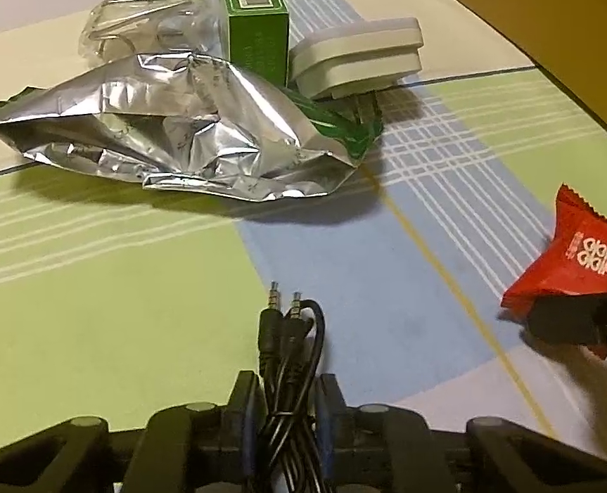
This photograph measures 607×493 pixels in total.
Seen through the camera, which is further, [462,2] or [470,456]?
[462,2]

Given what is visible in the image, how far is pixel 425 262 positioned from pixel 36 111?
0.18 m

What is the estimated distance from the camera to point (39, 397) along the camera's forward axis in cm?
16.1

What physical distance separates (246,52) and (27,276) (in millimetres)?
147

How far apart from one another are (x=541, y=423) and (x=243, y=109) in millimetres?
170

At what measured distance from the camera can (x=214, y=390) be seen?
0.17m

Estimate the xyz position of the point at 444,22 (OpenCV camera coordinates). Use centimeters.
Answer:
(10.7, -16.9, 36.3)

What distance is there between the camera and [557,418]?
6.59 inches

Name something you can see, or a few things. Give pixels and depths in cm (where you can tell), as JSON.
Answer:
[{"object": "foil snack bag", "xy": [181, 134], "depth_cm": 21.5}, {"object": "coiled black audio cable", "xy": [288, 408]}]

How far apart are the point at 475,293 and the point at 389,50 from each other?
0.12 m

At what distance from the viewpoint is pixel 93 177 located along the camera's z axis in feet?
0.76

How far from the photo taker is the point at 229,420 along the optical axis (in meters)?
0.11

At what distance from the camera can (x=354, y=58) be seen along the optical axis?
23.8 cm

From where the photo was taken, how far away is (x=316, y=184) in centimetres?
20.5

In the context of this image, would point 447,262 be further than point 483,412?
Yes

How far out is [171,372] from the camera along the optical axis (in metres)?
0.17

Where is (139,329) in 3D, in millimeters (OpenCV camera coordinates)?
(-59, 30, 183)

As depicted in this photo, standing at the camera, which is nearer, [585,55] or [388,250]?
[388,250]
